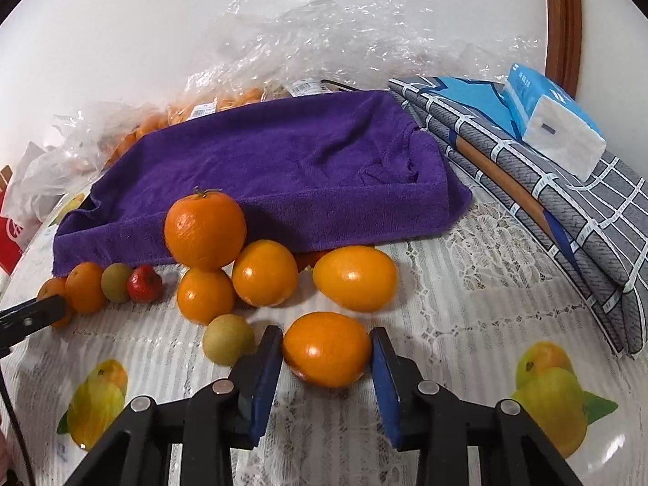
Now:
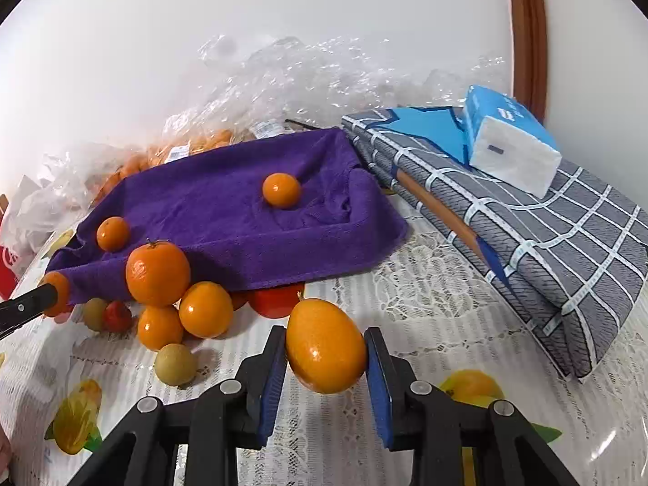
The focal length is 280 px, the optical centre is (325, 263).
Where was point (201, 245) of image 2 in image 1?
[258, 198]
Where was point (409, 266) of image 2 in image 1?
[478, 234]
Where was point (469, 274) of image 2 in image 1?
[533, 247]
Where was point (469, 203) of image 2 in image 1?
[538, 177]
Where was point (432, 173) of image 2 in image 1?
[499, 143]
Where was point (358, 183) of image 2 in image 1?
[427, 145]
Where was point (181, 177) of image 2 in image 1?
[209, 134]
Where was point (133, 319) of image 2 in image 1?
[163, 287]
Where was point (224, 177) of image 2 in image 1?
[258, 135]
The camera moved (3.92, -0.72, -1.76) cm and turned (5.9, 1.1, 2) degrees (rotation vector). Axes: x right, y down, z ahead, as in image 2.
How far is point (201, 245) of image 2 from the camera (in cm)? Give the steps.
In image 1: (258, 198)
Lens distortion: too large to triangulate
Depth by eye ≈ 16.7 cm
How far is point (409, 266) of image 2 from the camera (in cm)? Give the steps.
In image 1: (478, 234)
Lens distortion: too large to triangulate
Depth by eye ≈ 18.3 cm
